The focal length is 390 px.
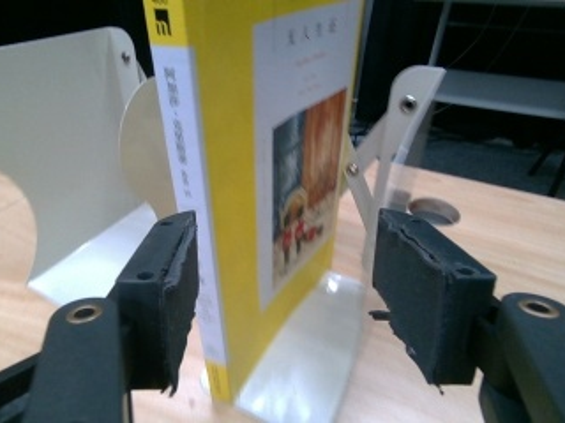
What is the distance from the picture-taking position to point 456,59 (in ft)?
5.666

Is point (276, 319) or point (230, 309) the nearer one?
point (230, 309)

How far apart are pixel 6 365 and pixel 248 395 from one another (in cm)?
16.2

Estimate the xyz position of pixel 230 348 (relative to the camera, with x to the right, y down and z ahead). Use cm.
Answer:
(-2.9, 7.4, 20.7)

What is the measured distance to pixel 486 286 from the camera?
70mm

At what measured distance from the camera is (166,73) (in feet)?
0.426

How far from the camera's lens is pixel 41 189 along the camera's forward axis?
0.284m

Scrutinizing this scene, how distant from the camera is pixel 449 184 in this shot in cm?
44.5

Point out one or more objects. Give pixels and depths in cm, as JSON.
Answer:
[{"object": "book", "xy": [235, 177], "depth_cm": 16.6}]

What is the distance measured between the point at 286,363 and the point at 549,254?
259mm

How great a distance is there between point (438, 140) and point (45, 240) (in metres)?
2.041

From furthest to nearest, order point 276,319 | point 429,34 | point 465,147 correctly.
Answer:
point 465,147, point 429,34, point 276,319

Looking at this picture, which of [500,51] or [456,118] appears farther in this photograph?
[456,118]

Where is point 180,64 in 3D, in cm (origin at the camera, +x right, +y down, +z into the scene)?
(-3.4, -4.9, 12.6)

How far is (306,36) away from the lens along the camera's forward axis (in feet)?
0.597

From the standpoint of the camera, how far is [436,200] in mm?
418

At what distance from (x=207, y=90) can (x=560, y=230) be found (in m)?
0.383

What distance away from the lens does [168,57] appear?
126 millimetres
